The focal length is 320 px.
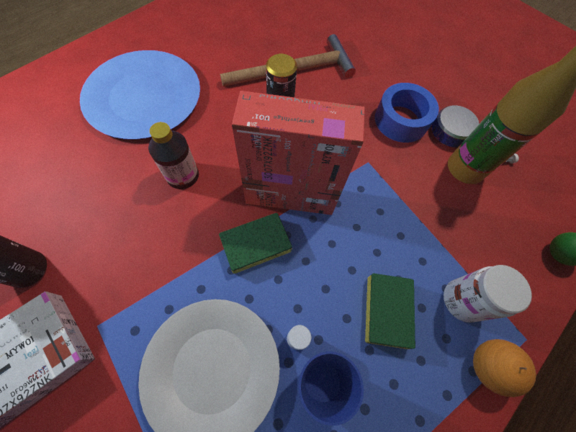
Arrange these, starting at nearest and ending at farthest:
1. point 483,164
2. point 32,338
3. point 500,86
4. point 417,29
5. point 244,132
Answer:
point 244,132 < point 32,338 < point 483,164 < point 500,86 < point 417,29

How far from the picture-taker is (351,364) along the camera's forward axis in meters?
0.41

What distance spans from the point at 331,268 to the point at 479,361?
0.802 ft

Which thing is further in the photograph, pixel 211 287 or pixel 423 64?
pixel 423 64

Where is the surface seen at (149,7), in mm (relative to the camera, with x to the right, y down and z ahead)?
(-338, -509, 770)

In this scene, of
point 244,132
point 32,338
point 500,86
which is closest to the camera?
point 244,132

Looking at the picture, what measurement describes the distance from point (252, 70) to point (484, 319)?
24.41 inches

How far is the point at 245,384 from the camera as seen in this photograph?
45.2 cm

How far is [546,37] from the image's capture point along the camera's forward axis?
2.599ft

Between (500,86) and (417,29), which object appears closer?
(500,86)

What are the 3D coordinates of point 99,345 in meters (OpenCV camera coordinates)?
(-0.281, 0.192, 0.470)

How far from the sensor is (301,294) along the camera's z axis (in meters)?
0.51

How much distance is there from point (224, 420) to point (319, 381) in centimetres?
14.0

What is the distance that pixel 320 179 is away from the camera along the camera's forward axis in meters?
0.46

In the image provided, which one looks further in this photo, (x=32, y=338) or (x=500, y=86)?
(x=500, y=86)

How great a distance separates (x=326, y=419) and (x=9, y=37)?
2.51m

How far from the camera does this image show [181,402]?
44.0 cm

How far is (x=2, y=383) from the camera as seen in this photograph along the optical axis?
41.0 centimetres

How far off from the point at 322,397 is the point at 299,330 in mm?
105

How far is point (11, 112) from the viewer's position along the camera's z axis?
0.63 m

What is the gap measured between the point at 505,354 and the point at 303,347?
0.27m

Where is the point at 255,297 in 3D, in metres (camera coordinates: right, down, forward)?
(-0.051, 0.131, 0.505)

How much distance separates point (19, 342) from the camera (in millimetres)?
430
